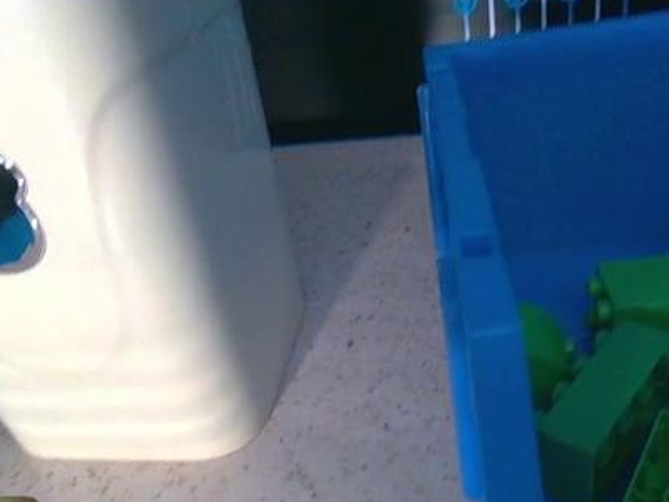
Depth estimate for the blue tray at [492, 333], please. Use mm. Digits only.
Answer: 126
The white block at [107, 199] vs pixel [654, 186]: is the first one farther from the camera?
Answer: No
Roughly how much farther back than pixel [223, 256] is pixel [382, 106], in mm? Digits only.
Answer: 300
